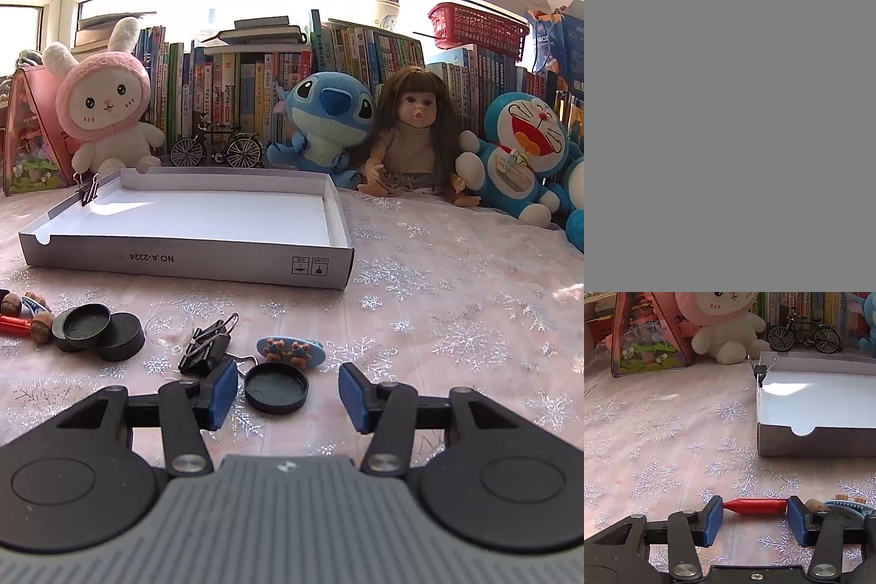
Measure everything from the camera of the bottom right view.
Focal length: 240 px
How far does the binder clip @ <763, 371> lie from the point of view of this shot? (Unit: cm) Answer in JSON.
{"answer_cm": 29.8}

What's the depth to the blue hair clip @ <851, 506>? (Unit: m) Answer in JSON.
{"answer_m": 0.146}

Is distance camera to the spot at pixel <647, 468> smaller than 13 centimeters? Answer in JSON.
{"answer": false}

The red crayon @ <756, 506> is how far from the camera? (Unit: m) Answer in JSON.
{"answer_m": 0.158}

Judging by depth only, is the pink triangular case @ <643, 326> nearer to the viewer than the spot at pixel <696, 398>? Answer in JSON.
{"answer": false}

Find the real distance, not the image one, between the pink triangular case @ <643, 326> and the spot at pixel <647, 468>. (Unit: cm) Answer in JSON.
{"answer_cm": 34.1}

